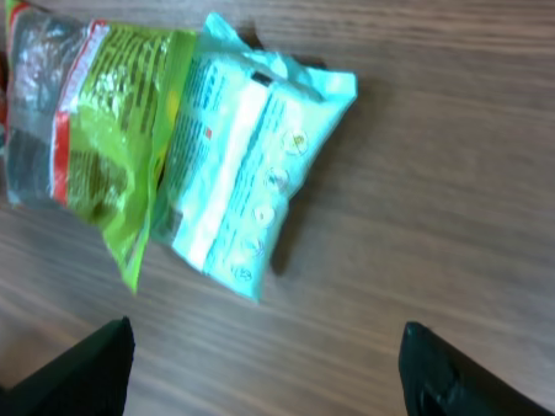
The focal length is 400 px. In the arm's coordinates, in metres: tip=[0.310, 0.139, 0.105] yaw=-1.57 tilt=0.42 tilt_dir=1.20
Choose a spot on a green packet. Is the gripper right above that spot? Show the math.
Green packet: pixel (265, 104)
Where the gripper would land: (358, 204)
Offset right in the image ≈ -0.037 m
Offset up in the image ≈ 0.049 m
Image right, in the arm's axes = (cos(yaw), sin(yaw)) = (cos(-1.57), sin(-1.57)) = (0.001, -1.000)
Image up, in the arm's axes = (-sin(yaw), cos(yaw)) = (1.000, 0.001)
Move = offset right · image right + offset up · image up = -0.037 · (0.001, -1.000) + 0.049 · (1.000, 0.001) = (0.049, 0.037) m
Target = tip + move = (0.310, 0.139) + (0.049, 0.037) = (0.359, 0.176) m
Length of the move = √(0.049² + 0.037²) = 0.061 m
Lined up (within 0.02 m)? 0.061 ≥ 0.02, so no
